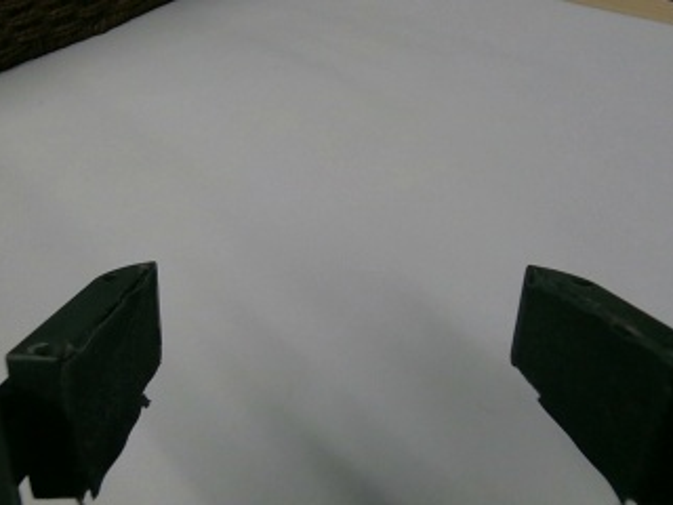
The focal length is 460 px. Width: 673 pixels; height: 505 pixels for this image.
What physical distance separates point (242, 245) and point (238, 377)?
0.07 m

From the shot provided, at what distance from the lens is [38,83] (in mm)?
312

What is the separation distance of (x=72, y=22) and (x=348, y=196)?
0.929 feet

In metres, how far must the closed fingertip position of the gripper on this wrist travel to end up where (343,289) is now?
0.09

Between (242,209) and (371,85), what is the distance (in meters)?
0.13

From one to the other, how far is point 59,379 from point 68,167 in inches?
9.44

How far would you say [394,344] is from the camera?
18.3 cm

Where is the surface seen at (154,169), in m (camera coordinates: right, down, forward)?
(-0.103, -0.047, 0.250)

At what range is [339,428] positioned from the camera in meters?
0.16

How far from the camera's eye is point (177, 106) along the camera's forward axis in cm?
28.9

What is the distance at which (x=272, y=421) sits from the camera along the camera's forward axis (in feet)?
0.54

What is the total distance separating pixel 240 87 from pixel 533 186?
0.19 metres

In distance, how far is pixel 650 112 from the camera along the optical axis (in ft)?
0.90

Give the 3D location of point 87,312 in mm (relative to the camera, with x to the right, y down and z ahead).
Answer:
(-39, 9, 68)

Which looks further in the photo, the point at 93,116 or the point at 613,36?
the point at 613,36

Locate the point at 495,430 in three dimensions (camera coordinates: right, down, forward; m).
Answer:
(0.054, 0.061, 0.163)

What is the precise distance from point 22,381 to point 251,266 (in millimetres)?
150

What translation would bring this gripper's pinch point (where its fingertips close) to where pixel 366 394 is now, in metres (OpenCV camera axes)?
(0.013, 0.046, 0.057)

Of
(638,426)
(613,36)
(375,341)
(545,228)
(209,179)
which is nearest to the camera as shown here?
(638,426)

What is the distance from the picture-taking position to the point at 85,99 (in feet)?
0.97

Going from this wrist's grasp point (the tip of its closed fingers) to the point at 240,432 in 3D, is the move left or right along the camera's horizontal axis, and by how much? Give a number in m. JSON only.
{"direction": "left", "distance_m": 0.032}

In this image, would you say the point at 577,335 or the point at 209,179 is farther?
the point at 209,179

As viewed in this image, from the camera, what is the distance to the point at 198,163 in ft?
0.83

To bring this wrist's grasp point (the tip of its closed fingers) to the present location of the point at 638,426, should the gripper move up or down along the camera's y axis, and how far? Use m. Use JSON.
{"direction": "down", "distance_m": 0.020}

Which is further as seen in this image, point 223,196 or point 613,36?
point 613,36

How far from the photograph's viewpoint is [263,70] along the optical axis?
1.026 feet

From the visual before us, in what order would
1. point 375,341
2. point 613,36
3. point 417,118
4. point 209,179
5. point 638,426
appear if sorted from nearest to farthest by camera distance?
point 638,426 → point 375,341 → point 209,179 → point 417,118 → point 613,36
